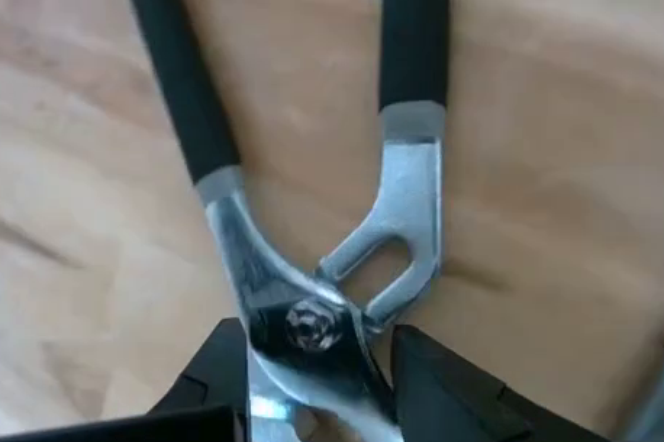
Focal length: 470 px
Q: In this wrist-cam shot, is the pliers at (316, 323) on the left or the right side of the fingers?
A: left
